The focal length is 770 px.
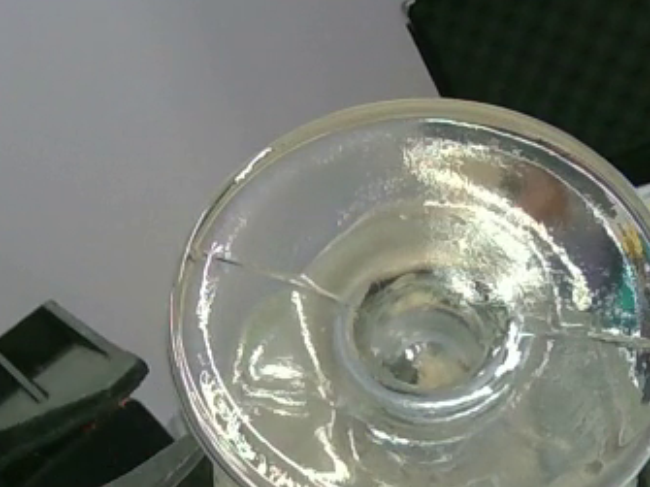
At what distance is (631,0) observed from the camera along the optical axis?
605 millimetres

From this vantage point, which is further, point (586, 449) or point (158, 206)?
point (158, 206)

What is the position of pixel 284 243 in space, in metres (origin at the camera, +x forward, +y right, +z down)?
(0.094, -0.005, 0.000)

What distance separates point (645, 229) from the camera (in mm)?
94

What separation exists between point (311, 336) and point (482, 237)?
0.080ft

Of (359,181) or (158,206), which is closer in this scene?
(359,181)

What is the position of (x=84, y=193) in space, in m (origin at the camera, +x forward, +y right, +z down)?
(0.853, -0.248, -0.050)

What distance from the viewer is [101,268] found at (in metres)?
0.885

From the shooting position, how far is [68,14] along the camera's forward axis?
795 millimetres

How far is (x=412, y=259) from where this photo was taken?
9.4 cm

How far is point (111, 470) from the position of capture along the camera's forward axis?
0.272 meters

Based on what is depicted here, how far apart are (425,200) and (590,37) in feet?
1.977

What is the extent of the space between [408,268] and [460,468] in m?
0.025

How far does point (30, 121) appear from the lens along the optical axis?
0.816 metres

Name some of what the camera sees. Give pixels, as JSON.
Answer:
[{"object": "wine glass", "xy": [422, 328]}]

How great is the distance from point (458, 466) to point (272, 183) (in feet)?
0.134

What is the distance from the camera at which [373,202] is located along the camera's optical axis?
0.096 meters

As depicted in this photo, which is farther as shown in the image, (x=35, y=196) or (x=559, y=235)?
(x=35, y=196)
